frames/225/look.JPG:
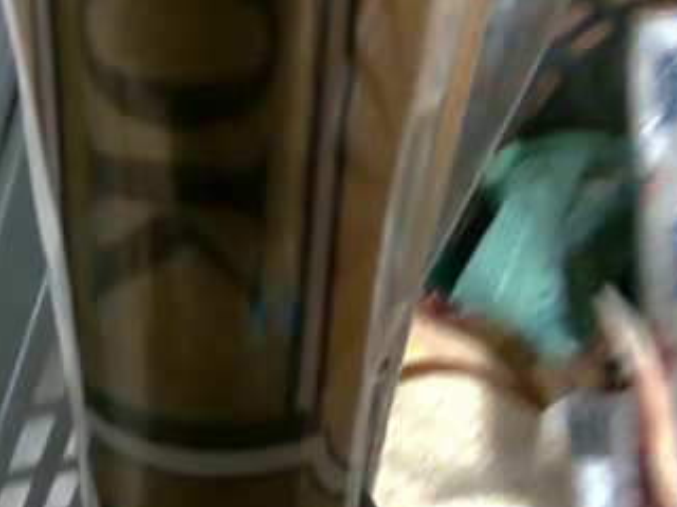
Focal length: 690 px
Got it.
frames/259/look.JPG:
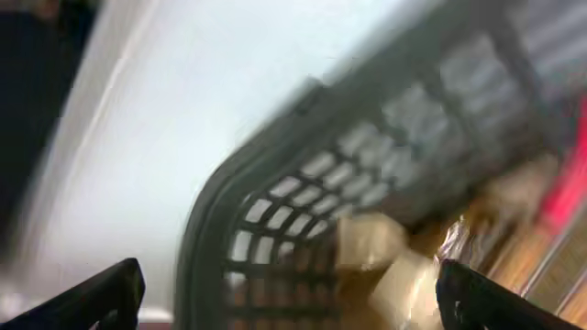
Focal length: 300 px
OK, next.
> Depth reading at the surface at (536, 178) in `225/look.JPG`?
roughly 30.4cm
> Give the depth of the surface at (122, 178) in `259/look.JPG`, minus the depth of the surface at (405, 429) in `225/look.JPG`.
6.4cm
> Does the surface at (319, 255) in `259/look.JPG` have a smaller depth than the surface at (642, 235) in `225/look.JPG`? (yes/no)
no
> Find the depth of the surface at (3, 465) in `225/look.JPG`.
roughly 24.6cm
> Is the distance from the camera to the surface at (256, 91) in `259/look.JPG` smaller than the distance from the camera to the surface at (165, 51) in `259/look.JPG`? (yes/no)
no
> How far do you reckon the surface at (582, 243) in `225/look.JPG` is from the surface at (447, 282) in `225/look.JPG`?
roughly 5.5cm
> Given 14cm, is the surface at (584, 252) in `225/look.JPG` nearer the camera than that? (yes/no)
no
